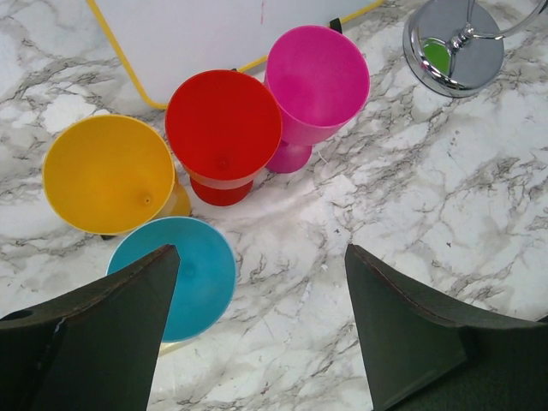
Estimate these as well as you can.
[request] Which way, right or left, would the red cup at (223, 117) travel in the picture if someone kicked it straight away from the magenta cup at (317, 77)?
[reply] left
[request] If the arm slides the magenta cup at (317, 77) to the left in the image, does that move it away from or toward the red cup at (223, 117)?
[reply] toward
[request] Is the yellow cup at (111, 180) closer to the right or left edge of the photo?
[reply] left
